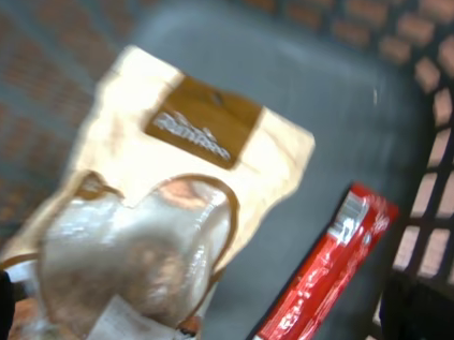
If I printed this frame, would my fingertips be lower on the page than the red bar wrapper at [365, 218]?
Yes.
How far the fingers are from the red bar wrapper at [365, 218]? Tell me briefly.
Around 187 mm to the red bar wrapper.
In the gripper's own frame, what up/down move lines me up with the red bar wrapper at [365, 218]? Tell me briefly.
The gripper should go 64 mm down.
